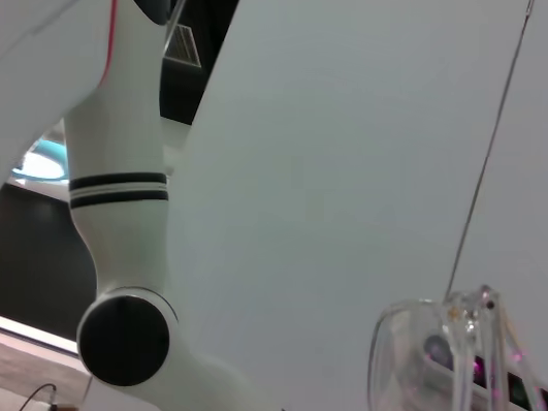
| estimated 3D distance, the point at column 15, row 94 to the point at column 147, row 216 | 159 mm |
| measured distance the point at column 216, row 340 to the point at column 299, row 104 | 328 mm |
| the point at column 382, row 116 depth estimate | 832 mm |
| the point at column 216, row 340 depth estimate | 768 mm |
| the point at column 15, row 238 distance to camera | 4942 mm |
